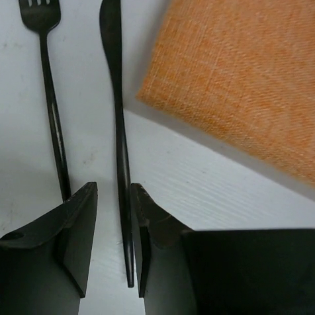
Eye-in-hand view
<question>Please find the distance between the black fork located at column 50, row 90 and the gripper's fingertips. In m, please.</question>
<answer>0.080 m</answer>
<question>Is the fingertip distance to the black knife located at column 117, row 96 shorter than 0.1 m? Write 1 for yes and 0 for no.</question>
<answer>1</answer>
